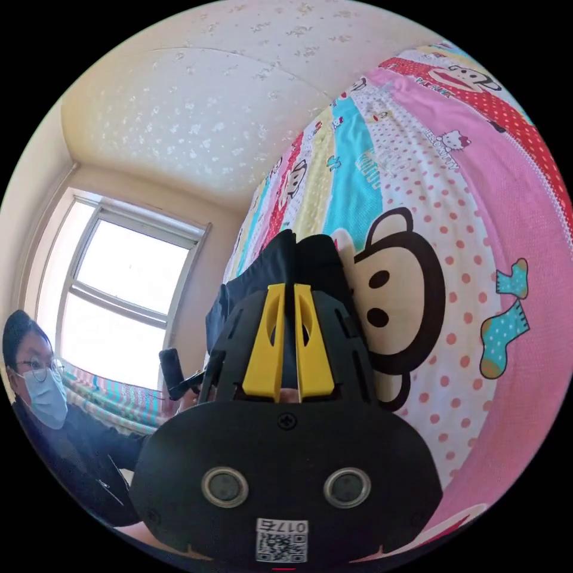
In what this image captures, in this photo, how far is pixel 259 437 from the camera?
3.9 cm

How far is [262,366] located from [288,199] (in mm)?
476

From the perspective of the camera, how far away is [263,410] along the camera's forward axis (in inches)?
1.83

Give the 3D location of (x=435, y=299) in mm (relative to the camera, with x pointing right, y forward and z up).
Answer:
(108, 91, -6)

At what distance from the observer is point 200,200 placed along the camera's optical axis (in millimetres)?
1239

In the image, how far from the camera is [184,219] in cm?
116.7

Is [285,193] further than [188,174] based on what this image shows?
No

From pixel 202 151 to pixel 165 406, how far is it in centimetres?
182.5

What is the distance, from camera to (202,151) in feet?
2.545

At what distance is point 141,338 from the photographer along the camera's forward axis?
41.33 inches

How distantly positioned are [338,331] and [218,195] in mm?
1497

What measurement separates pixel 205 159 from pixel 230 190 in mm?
328

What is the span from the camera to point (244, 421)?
0.141ft

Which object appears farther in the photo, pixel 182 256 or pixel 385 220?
pixel 182 256

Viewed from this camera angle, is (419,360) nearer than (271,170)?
Yes

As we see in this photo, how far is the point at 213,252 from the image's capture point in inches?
50.32

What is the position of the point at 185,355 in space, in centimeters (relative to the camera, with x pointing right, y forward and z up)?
(-76.5, 107.6, -48.7)

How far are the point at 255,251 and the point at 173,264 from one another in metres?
1.169

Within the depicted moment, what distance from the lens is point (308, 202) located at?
0.317 m

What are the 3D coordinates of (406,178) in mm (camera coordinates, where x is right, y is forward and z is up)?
(135, 131, 126)

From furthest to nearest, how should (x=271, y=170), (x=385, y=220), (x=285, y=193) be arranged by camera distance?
1. (x=271, y=170)
2. (x=285, y=193)
3. (x=385, y=220)

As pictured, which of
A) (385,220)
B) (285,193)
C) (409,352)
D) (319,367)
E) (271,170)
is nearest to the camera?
(319,367)

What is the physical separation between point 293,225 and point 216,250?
1.141m
